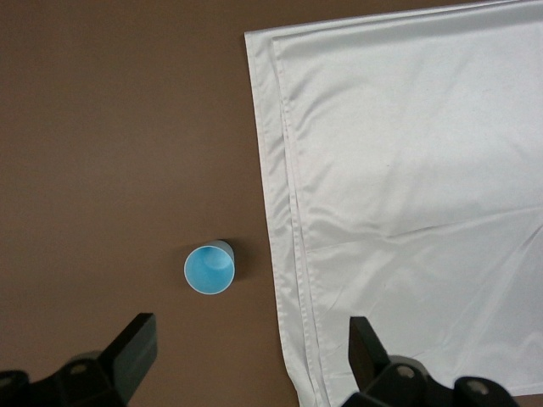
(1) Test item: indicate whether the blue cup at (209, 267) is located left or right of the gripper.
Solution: For the blue cup at (209, 267), it's left.
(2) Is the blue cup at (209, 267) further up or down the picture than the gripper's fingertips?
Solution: In the picture, the blue cup at (209, 267) appears further up.
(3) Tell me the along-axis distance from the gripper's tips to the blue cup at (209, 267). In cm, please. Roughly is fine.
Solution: 41 cm.
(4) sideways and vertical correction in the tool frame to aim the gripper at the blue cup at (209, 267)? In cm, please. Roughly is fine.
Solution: Go 10 cm left and 8 cm down.
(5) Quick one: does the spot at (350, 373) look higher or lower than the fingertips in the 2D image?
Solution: In the 2D image, the spot at (350, 373) appears lower than the fingertips.
